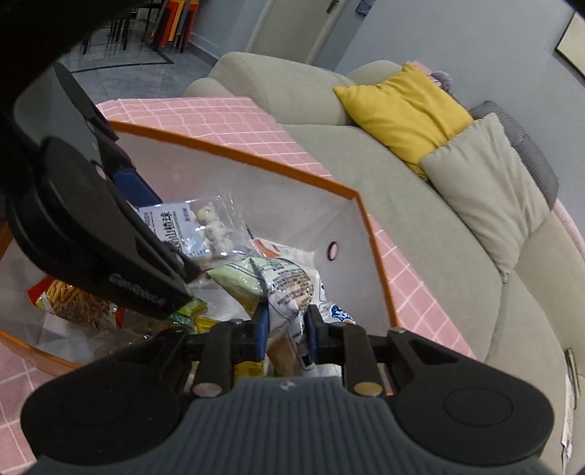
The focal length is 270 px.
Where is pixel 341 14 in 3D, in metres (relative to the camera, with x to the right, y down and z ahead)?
(0.508, -2.260, 1.897)

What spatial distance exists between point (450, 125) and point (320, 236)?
2.451 ft

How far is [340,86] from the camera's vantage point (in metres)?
0.81

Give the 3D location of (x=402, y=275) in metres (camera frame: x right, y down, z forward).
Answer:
(0.183, 0.046, 0.417)

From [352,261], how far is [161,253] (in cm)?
20.3

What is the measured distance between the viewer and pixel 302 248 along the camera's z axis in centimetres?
35.4

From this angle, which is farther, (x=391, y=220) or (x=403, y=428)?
(x=391, y=220)

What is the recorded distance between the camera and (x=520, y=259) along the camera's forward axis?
74.2 cm

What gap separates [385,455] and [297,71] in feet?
2.98

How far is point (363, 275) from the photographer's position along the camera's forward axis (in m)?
0.25

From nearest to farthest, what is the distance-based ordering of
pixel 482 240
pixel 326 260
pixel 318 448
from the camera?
pixel 318 448 < pixel 326 260 < pixel 482 240

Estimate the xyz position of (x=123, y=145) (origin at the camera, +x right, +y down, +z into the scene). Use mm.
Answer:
(-163, -100, 221)

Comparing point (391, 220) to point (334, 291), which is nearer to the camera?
point (334, 291)

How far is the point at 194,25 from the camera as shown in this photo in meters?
1.81

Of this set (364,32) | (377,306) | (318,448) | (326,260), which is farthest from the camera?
(364,32)

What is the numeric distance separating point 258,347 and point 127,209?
3.05 inches

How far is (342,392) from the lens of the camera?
5.4cm

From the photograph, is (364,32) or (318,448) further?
(364,32)

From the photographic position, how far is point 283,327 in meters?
0.12

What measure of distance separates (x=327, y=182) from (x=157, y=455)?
27.2 centimetres

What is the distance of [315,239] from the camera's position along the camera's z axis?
0.34m

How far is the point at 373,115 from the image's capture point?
2.474 feet

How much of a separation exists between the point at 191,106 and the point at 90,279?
0.53 meters
